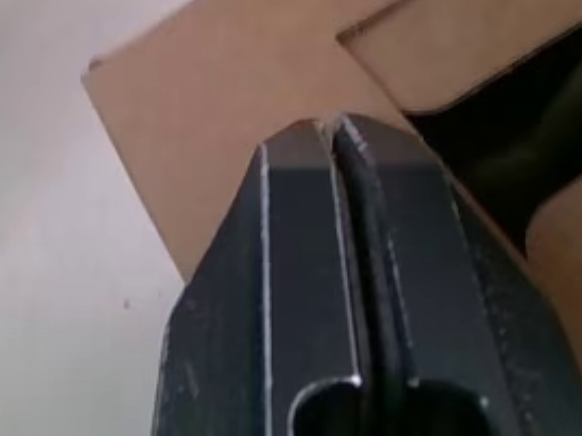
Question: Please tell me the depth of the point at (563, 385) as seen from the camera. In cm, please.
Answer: Looks like 6.5 cm.

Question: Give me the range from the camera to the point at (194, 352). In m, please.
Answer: I'd estimate 0.066 m.

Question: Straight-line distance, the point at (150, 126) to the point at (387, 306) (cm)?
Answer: My estimate is 6.5 cm.

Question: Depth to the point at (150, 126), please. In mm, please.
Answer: I'd estimate 124 mm.

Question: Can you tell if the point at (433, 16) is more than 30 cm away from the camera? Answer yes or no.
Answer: no

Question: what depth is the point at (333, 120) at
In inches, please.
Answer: Estimated at 4.5 in.

